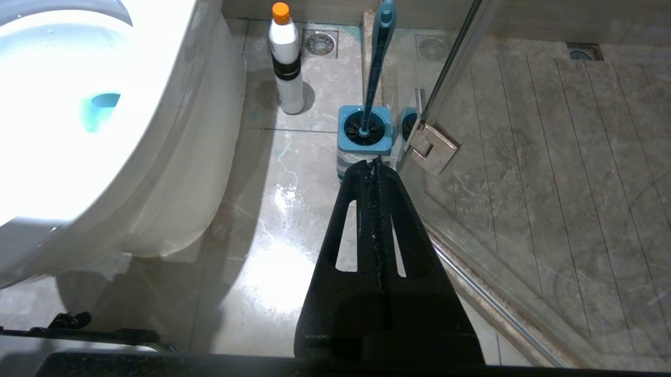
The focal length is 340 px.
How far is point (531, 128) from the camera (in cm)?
38.3
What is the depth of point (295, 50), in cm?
67.8
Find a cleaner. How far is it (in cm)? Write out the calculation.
Pixel: (283, 34)
Edges: (272, 59), (299, 56)
Size in the image = √((299 − 272)² + (59 − 56)²) = 27 px
Physical size ≈ 5.5 cm
Depth = focal length × physical size ÷ size in the image = 340 × 5.5 ÷ 27 = 69.3 cm
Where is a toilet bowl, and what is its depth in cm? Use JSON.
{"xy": [85, 81], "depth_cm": 56.5}
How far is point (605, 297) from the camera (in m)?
0.49
